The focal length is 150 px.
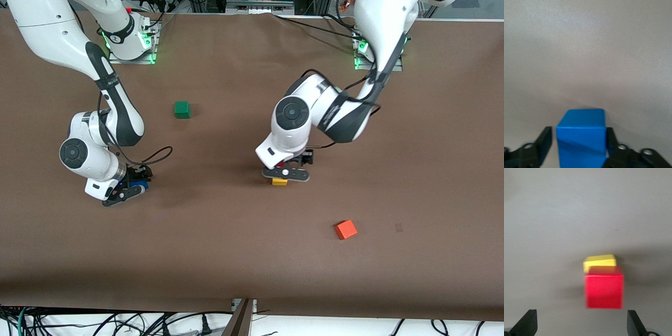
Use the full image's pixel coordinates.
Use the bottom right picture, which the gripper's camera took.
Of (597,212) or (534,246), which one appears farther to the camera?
(534,246)

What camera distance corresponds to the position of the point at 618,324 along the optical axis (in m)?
0.31

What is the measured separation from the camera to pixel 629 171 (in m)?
0.26

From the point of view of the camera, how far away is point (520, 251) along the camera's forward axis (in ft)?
1.00

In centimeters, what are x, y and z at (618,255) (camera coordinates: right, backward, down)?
(5.8, -28.9, 0.6)

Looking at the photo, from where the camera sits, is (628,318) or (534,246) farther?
(534,246)

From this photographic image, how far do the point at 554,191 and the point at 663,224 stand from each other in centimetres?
20.4

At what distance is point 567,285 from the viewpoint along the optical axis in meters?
0.31

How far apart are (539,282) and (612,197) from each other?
216 mm

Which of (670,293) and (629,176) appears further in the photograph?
(670,293)

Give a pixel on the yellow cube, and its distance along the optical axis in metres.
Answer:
(601,262), 0.263 metres

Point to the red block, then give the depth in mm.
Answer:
(604, 290), 212 mm

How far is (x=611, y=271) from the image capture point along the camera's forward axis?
0.23 m

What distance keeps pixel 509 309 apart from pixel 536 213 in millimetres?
211

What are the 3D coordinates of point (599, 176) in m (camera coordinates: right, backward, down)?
(0.021, -0.270, -0.132)

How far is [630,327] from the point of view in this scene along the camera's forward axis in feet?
0.44

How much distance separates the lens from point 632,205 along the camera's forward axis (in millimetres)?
273

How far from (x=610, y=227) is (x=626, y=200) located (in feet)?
0.18

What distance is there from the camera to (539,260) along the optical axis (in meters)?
0.30
